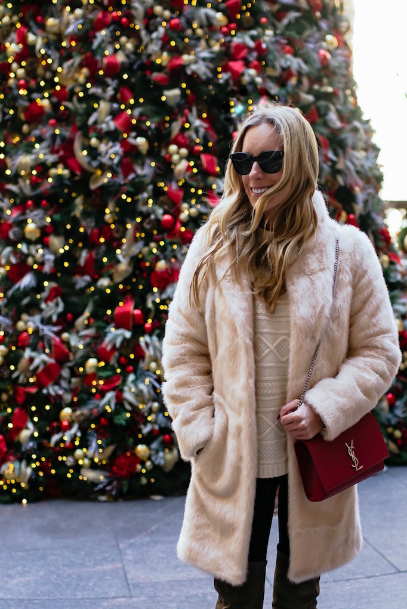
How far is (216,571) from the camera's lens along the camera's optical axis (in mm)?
2348

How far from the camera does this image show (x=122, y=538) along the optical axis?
4.83 m

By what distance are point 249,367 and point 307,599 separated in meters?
0.69

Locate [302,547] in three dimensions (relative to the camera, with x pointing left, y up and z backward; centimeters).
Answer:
(-27, -66, -237)

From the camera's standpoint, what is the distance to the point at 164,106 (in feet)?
18.2

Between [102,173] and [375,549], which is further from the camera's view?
[102,173]

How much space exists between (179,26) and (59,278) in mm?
1711

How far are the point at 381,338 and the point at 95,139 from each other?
3.35m

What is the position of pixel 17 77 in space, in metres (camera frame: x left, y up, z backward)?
(1.14, 1.39, -5.59)

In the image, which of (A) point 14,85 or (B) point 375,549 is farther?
(A) point 14,85

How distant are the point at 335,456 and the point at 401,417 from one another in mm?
4118

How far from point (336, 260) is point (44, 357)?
10.8 ft

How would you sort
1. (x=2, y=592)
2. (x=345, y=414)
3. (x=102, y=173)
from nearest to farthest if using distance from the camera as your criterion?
1. (x=345, y=414)
2. (x=2, y=592)
3. (x=102, y=173)

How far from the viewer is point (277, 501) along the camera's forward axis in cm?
271

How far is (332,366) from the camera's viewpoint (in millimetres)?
2420

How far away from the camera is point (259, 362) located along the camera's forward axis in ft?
7.83

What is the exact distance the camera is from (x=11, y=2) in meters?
5.63

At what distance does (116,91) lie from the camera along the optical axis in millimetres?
5481

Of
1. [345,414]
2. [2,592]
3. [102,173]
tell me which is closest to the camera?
[345,414]

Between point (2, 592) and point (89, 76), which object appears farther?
point (89, 76)

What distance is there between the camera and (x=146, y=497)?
558 centimetres

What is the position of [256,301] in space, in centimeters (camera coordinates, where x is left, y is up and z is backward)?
(-15, 1, -240)

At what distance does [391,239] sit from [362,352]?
4165 millimetres
